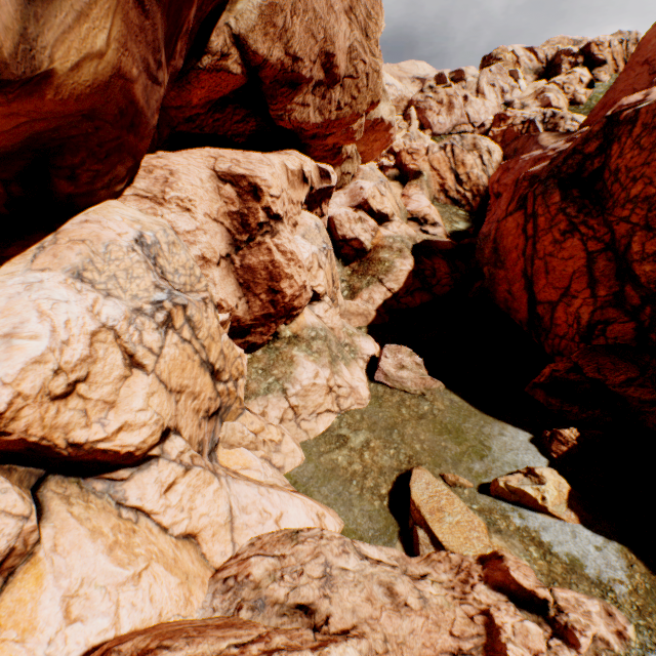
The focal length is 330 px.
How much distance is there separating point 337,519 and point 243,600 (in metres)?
4.72

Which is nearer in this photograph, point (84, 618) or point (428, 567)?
point (84, 618)

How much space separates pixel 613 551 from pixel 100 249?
1575 cm

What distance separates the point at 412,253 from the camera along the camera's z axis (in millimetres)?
26188

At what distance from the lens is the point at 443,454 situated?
1300 cm

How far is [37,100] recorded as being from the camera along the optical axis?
5.13 metres

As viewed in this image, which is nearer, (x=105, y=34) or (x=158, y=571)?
(x=105, y=34)

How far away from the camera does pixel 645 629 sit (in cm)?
788

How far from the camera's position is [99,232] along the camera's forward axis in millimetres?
7633

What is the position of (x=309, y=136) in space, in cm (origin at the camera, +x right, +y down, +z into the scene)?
(-119, -1202, 2062)

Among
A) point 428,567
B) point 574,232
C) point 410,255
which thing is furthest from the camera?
point 410,255

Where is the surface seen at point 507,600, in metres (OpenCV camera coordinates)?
(4.25, 6.43, 7.75)

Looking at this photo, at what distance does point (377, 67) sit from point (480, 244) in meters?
13.0

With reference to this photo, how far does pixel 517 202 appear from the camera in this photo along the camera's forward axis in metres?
19.4

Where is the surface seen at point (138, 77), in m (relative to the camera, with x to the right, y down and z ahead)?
(-4.15, -5.50, 7.20)

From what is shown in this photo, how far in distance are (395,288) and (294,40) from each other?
597 inches

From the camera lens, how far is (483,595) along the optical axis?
7.84 m

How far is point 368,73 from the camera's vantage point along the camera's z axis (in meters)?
18.5

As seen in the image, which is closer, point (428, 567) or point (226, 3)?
point (428, 567)

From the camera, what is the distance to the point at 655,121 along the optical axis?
12.9 m

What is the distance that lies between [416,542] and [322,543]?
3.83 meters

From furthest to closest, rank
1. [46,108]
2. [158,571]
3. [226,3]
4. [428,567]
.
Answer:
1. [226,3]
2. [428,567]
3. [158,571]
4. [46,108]

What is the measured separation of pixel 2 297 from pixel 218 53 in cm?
1246
